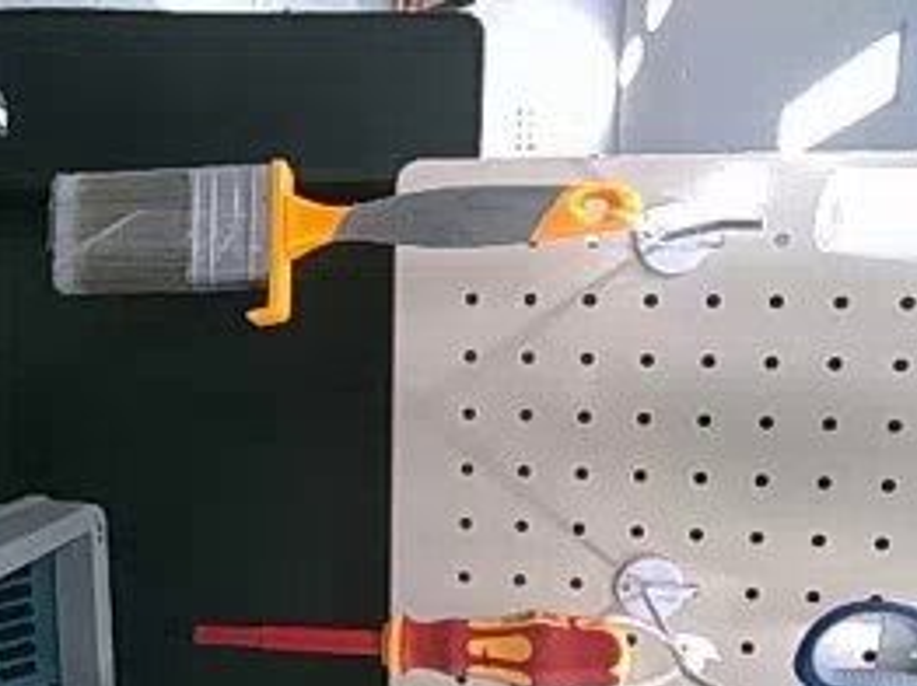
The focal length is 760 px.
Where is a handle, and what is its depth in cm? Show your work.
Pixel: (572, 218)
Endpoints: (547, 215), (643, 200)
Size in the image = sqrt((643 - 547)^2 + (215 - 200)^2) = 97 px
Real size ≈ 3.7 cm
Depth = focal length * real size / size in the image = 760 * 3.7 / 97 = 29.0 cm
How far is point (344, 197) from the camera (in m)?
0.400
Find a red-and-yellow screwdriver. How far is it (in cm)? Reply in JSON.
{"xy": [547, 652], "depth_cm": 30.2}
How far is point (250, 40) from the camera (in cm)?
42.3
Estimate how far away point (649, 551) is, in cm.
38.5
